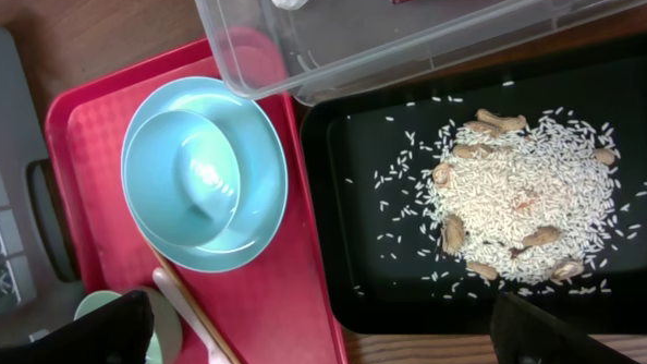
**Taking 45 centimetres as the threshold, is the surface at <491, 139> beyond it from the camera? Return a boolean.**
false

**For the surface at <14, 174> and the surface at <607, 331>, which is farther from the camera?**
I think the surface at <14, 174>.

**camera to the light blue bowl at <183, 180> distance pls**
Its depth is about 35.5 centimetres.

**The light blue plate at <267, 191> or the surface at <32, 289>, farther from camera?**
The surface at <32, 289>.

